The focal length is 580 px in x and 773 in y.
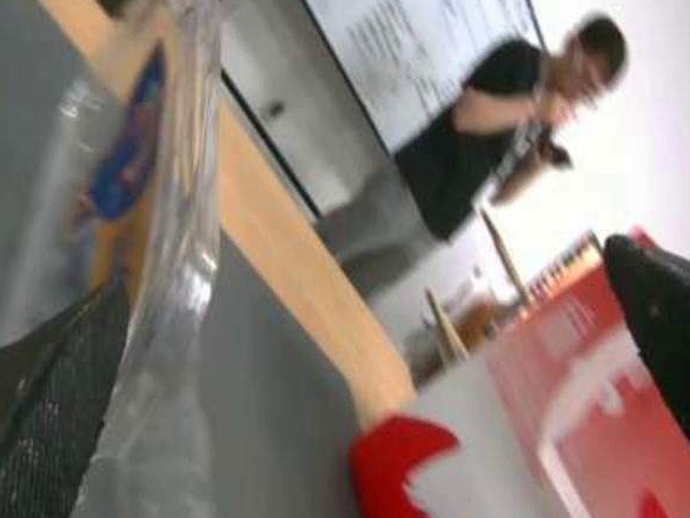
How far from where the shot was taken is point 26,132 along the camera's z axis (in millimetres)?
304

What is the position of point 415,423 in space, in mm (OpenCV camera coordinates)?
(56, 100, 474)

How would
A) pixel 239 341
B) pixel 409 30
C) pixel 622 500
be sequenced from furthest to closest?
1. pixel 409 30
2. pixel 239 341
3. pixel 622 500

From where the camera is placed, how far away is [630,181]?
328.0 cm

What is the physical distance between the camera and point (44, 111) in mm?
330

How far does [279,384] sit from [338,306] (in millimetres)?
297

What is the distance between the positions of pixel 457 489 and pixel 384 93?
267.0 cm

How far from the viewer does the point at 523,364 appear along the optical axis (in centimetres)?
44.1

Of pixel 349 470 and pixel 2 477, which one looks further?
pixel 349 470

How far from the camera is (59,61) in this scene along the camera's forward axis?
372mm

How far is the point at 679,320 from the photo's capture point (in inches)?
3.84

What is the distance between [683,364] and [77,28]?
442mm

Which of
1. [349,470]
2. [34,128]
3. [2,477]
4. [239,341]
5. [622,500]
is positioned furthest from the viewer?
[349,470]

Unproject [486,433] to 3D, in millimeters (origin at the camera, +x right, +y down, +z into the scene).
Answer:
(105, 97, 435)

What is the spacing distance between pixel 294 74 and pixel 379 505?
2.772 m

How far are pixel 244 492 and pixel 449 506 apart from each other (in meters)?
0.164

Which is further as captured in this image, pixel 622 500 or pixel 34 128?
pixel 622 500

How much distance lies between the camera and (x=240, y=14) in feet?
9.340

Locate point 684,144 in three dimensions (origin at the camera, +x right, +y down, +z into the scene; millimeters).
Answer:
(1869, -477, 3220)

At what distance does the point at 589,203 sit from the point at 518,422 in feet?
10.382

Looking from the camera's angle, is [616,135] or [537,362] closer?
[537,362]

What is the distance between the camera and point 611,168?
3.248 meters

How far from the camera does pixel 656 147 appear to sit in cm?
322.1
